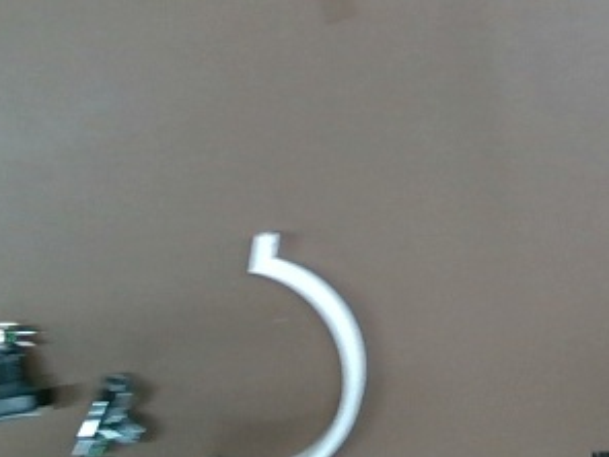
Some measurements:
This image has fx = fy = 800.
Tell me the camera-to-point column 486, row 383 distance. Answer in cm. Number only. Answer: 55.1
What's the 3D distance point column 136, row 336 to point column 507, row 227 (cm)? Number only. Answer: 26.9
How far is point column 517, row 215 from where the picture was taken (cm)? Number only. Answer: 53.3
